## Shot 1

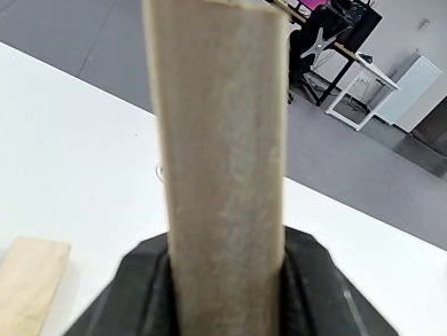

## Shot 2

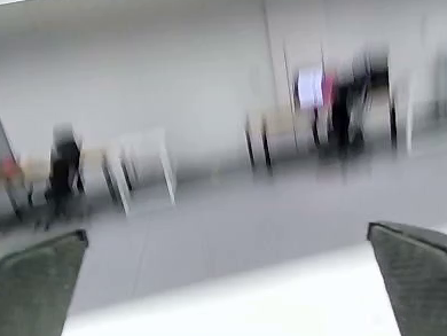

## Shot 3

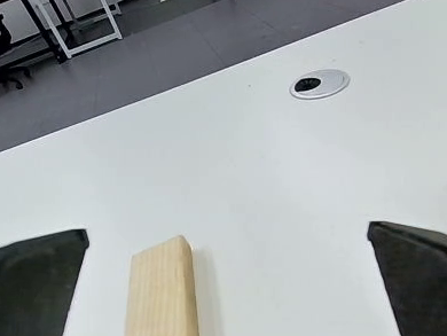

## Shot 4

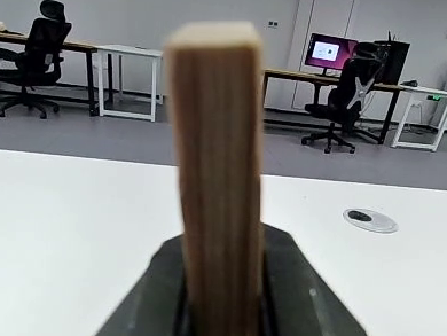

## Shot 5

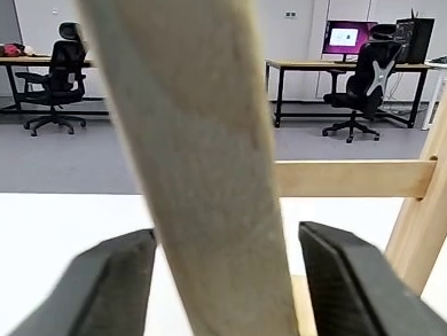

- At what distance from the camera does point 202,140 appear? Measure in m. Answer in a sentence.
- From where the picture was taken, point 202,140 is about 0.067 meters away.
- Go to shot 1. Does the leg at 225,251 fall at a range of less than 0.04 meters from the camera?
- Nope
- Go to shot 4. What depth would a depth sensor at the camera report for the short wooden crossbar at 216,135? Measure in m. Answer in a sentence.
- The z-distance from the camera to the short wooden crossbar at 216,135 is 0.054 meters.
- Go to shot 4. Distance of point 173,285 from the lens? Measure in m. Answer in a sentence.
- Point 173,285 sits 0.064 meters from the camera.
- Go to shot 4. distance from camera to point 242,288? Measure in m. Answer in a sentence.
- From where the picture was taken, point 242,288 is about 0.060 meters away.
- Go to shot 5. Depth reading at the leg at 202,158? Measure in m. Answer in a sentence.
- Along the camera's viewing axis, the leg at 202,158 is 0.068 meters out.
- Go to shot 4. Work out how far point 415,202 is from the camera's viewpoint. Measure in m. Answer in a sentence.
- The estimated depth of point 415,202 from the camera is 0.533 meters.
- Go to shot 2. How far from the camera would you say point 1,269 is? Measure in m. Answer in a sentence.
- In camera coordinates, point 1,269 has a depth of 0.060 meters.
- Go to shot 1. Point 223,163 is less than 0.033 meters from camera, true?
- Nope
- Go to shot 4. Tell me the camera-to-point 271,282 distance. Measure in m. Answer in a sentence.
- The estimated depth of point 271,282 from the camera is 0.065 meters.
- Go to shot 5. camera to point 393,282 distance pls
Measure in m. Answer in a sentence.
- Point 393,282 is at a depth of 0.067 meters.
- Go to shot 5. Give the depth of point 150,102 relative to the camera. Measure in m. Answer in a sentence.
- Along the camera's viewing axis, point 150,102 is 0.063 meters out.
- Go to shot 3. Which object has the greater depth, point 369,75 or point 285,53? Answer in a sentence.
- Looking at point 369,75 and point 285,53, the one further back is point 285,53.
